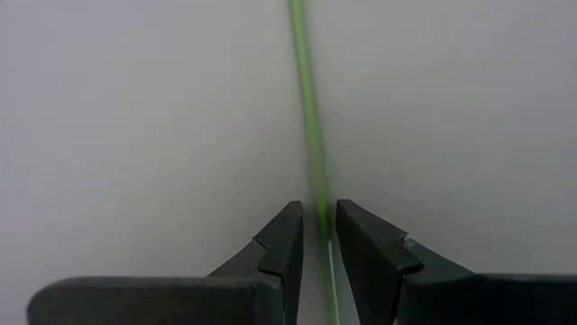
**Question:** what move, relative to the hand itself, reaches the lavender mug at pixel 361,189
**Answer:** The camera can't see the lavender mug from here.

